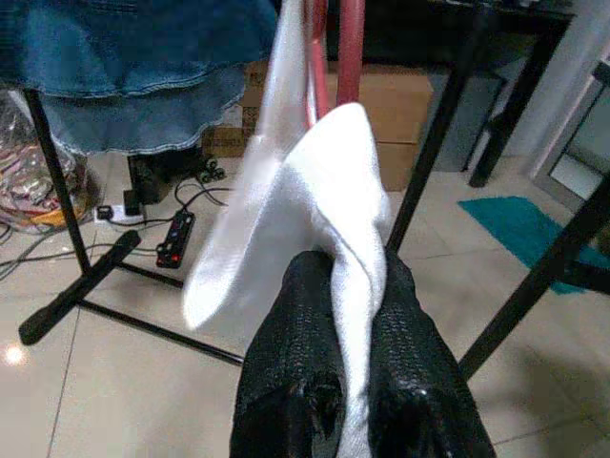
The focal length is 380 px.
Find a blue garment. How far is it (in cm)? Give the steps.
Pixel: (157, 121)
Opposite edges: (51, 131), (232, 103)
Size in pixels = sqrt((232 - 51)^2 + (131 - 103)^2) = 183 px
Real size: about 29.8 cm
Depth = focal length * real size / size in pixels = 380 * 29.8 / 183 = 61.9 cm
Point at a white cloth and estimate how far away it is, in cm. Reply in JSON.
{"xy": [308, 195], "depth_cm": 8.4}
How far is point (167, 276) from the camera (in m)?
1.05
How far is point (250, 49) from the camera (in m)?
0.65
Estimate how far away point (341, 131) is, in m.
0.08
